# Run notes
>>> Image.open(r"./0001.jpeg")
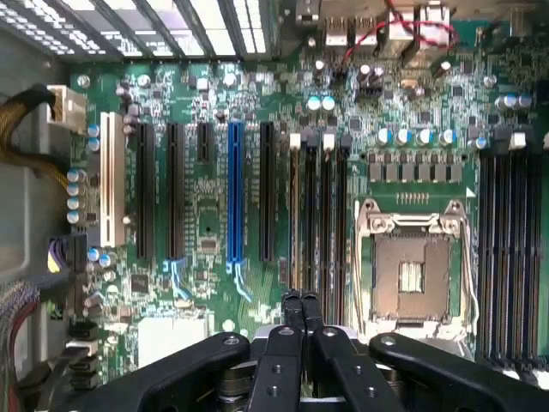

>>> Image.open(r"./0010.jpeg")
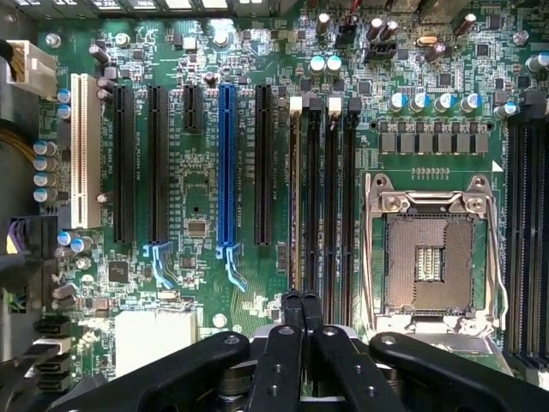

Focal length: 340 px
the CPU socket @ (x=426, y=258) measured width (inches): 1.9
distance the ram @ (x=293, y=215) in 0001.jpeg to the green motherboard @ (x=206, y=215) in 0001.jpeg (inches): 2.3
